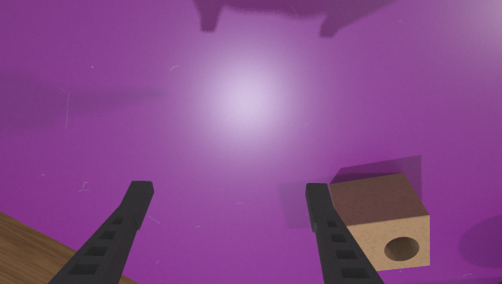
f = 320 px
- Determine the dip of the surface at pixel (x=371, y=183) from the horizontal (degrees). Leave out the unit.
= 90
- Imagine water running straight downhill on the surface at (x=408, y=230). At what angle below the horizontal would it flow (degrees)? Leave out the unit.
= 0
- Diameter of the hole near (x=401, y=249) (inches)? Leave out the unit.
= 1.0
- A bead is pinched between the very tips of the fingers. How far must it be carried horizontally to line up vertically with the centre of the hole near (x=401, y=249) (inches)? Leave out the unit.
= 5.9
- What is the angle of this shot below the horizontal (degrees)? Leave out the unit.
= 62
